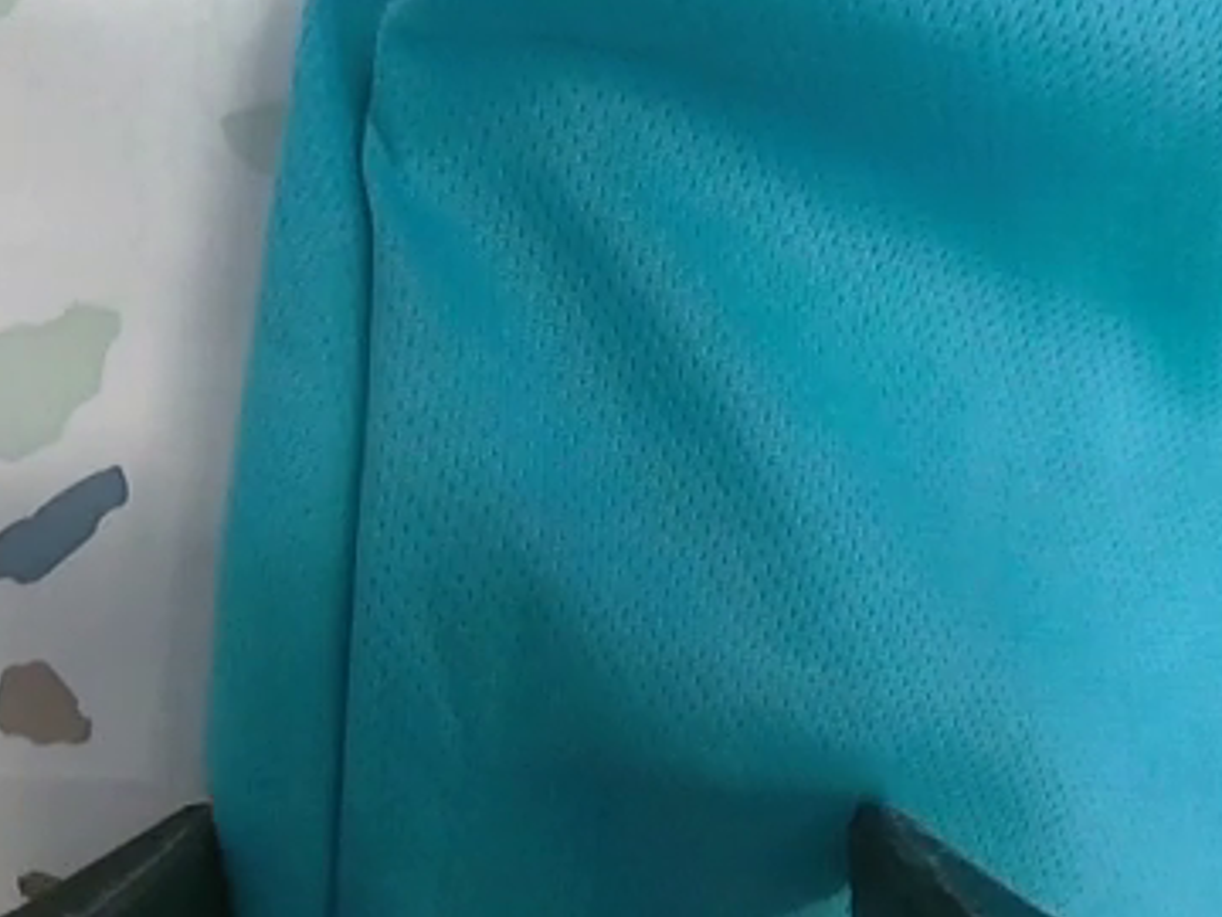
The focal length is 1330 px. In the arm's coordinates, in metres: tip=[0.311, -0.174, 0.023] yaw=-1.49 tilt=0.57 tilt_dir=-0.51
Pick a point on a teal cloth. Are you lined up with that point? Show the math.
Teal cloth: pixel (982, 314)
Going straight down, the gripper lands at: (542, 834)
Error right in the image ≈ 0.044 m
Error up in the image ≈ 0.057 m
Image right, in the arm's axes = (cos(yaw), sin(yaw)) = (cos(-1.49), sin(-1.49)) = (0.081, -0.997)
Image up, in the arm's axes = (-sin(yaw), cos(yaw)) = (0.997, 0.081)
Move = error right · image right + error up · image up = 0.044 · (0.081, -0.997) + 0.057 · (0.997, 0.081) = (0.060, -0.039) m
Target = tip + move = (0.311, -0.174) + (0.060, -0.039) = (0.371, -0.213) m
Length of the move = √(0.060² + (-0.039)²) = 0.072 m
Lined up (within 0.02 m)? 0.072 ≥ 0.02, so no
